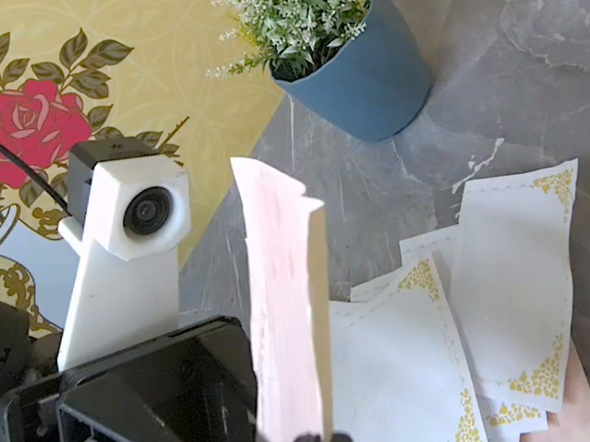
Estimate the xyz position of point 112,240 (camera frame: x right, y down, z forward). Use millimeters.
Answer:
(-64, 5, 205)

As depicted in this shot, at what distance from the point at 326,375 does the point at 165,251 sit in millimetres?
123

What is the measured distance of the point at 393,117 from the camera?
54.5 cm

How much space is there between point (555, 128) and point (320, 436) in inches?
16.42

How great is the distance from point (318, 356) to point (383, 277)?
15.75 inches

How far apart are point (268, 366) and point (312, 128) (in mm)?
569

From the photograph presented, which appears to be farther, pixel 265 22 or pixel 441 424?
pixel 265 22

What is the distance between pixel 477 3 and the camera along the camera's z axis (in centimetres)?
57.3

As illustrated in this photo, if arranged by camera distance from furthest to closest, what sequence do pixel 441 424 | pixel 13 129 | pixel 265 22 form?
1. pixel 13 129
2. pixel 265 22
3. pixel 441 424

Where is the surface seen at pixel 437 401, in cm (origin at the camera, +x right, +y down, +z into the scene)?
(9.8, 11.1, 40.1)

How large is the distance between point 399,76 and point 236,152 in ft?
1.145

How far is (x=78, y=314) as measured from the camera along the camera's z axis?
0.730ft

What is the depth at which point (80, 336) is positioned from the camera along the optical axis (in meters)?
0.227

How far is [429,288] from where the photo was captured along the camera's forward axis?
442 millimetres

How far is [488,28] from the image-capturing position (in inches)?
21.54

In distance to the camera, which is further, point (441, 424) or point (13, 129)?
point (13, 129)

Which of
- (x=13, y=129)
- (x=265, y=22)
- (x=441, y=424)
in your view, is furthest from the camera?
(x=13, y=129)

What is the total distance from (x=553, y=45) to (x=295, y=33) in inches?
9.02

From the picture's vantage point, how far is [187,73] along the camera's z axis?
754 millimetres

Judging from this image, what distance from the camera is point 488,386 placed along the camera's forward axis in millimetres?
378

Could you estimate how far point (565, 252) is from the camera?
1.184 feet

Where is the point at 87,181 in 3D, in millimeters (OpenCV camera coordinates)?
(-74, -15, 207)
